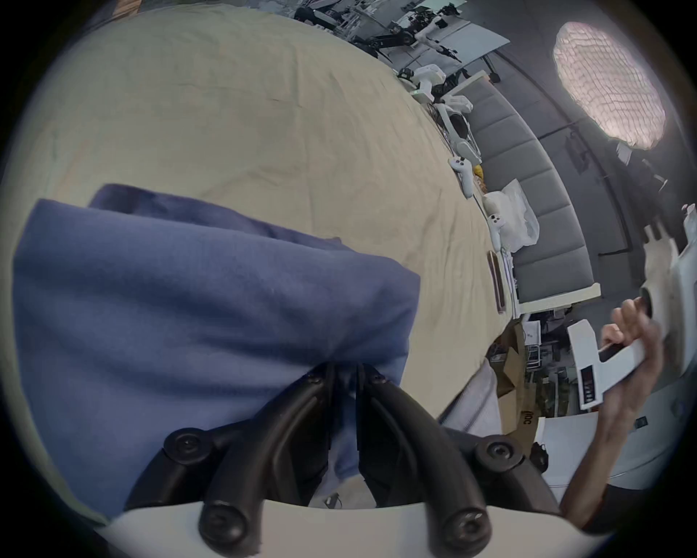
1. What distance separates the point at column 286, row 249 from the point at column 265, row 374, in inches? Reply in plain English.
Measured point to point, the point at column 286, row 249 and the point at column 265, row 374 are 2.7 inches apart.
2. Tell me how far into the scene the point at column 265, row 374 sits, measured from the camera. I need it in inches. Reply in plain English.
The picture puts the point at column 265, row 374 at a depth of 3.8 inches.
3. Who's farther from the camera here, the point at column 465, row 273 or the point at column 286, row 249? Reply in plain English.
Comparing the point at column 286, row 249 and the point at column 465, row 273, the more distant object is the point at column 465, row 273.
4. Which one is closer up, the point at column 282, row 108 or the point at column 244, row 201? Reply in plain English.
Out of the point at column 282, row 108 and the point at column 244, row 201, closest to the camera is the point at column 244, row 201.
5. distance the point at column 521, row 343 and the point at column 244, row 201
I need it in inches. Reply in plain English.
The real-world distance between the point at column 521, row 343 and the point at column 244, row 201 is approximately 94.4 inches.
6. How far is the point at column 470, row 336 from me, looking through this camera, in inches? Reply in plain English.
The z-distance from the camera to the point at column 470, row 336 is 10.9 inches.
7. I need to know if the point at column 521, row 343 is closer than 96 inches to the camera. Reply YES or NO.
YES.
